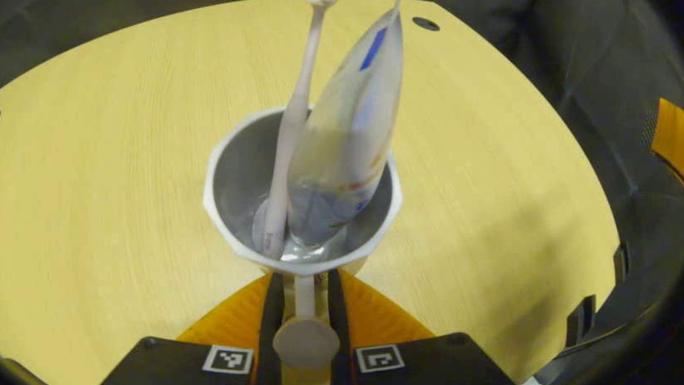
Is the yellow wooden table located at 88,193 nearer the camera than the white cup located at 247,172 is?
nope

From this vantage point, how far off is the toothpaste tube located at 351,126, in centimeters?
6.2

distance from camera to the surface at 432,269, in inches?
8.6

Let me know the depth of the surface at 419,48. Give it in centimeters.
35.7

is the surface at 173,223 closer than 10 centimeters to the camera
nope

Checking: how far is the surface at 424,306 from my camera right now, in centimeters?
20.3

